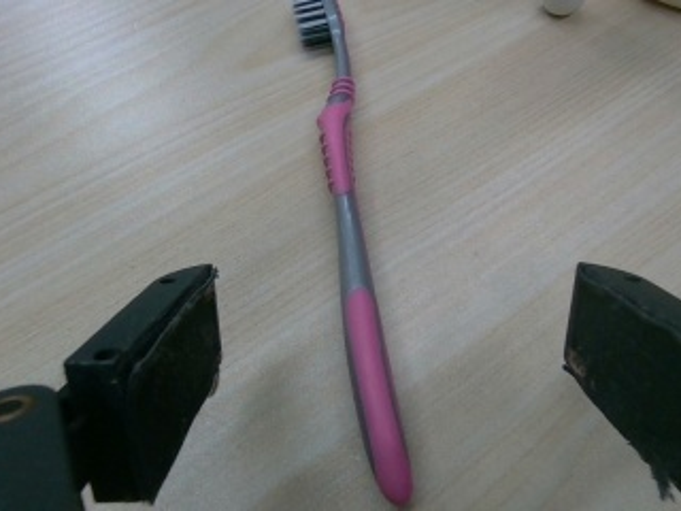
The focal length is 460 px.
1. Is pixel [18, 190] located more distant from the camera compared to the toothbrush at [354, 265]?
yes
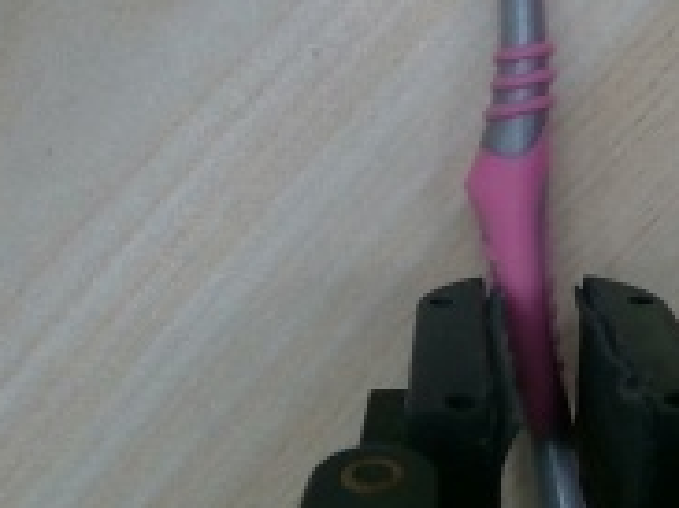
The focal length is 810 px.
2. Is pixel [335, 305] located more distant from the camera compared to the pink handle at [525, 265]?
yes
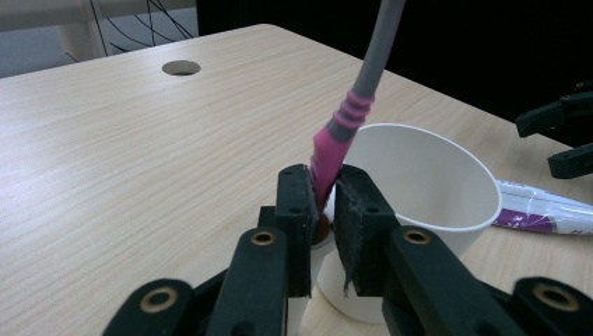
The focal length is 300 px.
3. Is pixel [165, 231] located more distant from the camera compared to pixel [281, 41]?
no
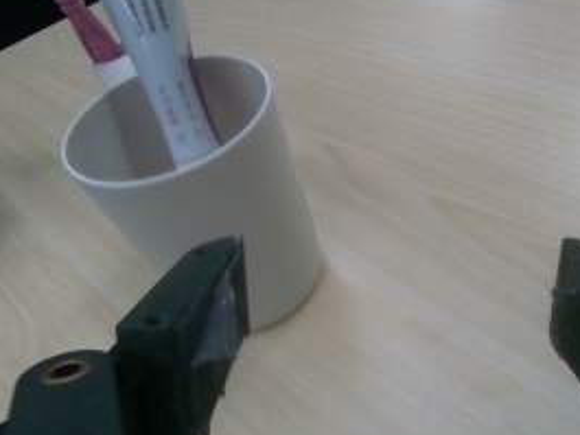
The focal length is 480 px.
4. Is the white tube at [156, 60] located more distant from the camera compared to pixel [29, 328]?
no
